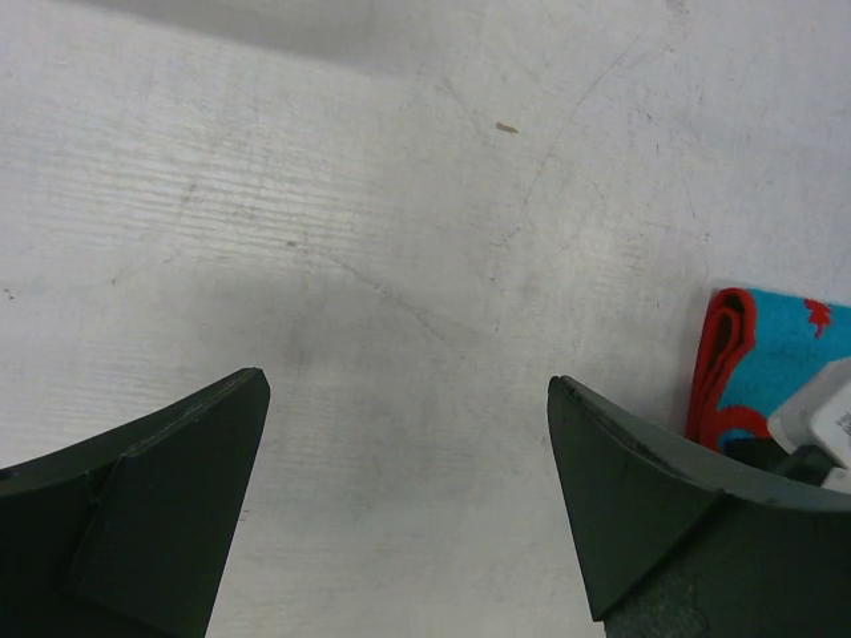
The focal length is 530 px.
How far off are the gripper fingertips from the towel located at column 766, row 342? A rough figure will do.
Looks like 265 mm.
